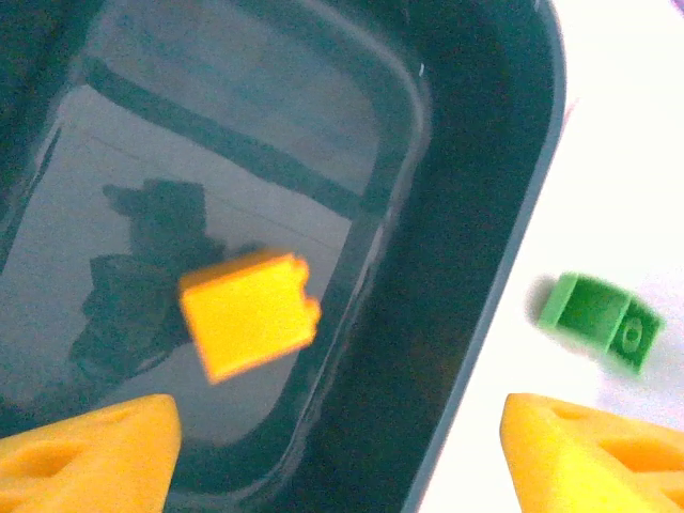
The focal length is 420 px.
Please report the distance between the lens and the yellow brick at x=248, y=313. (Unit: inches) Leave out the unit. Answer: 5.5
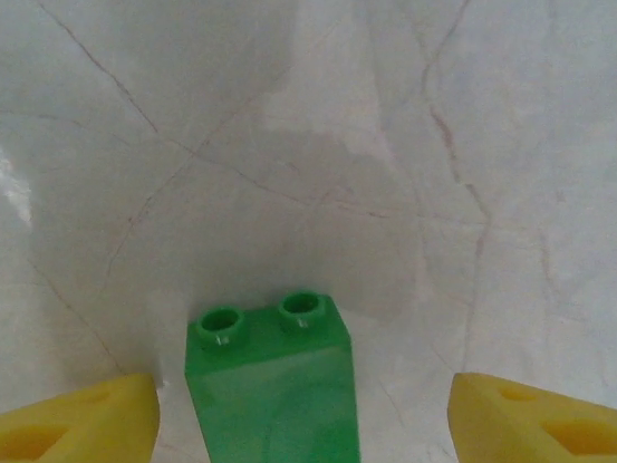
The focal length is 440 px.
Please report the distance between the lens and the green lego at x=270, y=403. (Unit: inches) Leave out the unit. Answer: 3.3
